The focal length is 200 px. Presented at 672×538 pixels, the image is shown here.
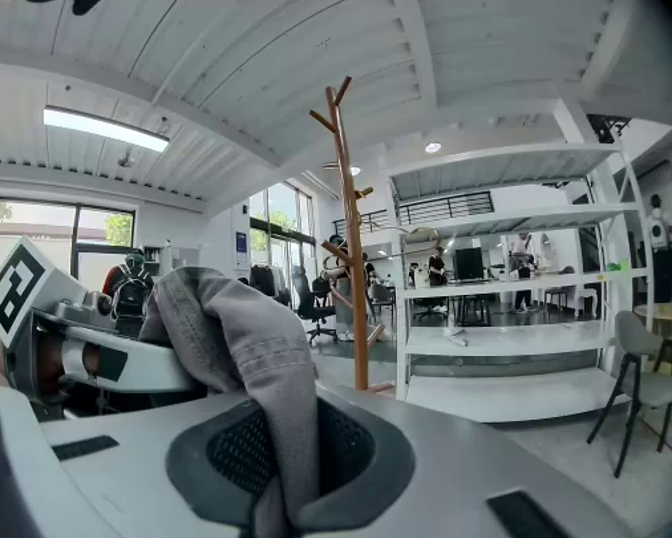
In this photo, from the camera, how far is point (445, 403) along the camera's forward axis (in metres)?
1.249

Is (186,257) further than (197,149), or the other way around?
(186,257)

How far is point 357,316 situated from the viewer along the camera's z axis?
47.8cm

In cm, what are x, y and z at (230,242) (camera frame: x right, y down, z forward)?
(-216.9, -57.9, 378.6)

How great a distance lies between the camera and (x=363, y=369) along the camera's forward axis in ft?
1.532

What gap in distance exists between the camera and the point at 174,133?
1.542 metres

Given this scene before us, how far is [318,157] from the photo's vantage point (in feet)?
7.628

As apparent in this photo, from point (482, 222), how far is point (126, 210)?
437.4 cm

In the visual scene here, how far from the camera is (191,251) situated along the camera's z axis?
2.586 m

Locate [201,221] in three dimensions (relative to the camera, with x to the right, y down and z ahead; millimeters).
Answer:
(-2495, -944, 3212)

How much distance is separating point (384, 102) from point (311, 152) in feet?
3.233

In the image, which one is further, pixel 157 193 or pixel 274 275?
pixel 274 275

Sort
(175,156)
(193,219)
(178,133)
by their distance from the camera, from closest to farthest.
(178,133)
(175,156)
(193,219)

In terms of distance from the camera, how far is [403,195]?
1.796m

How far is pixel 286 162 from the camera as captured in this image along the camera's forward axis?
7.926 feet

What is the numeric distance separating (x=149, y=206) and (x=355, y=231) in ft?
12.068

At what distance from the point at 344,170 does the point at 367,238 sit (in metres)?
6.704

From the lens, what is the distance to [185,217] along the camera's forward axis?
2.930 m

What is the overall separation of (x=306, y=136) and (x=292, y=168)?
1.476 feet

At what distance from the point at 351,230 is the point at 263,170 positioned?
269.7 cm

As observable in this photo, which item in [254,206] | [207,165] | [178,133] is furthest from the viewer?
[254,206]

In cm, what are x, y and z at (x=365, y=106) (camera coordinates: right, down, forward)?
(36.6, -169.1, 182.5)

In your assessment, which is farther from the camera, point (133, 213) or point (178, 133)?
point (133, 213)
